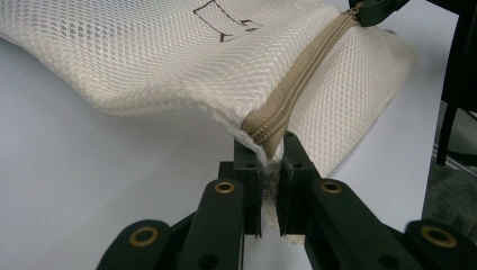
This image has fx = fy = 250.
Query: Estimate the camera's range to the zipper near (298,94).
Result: About 4 inches.
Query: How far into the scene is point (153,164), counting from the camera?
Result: Around 6 inches.
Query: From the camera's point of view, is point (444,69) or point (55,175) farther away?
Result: Point (444,69) is the farther one.
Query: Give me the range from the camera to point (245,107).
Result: Estimated at 3 inches.
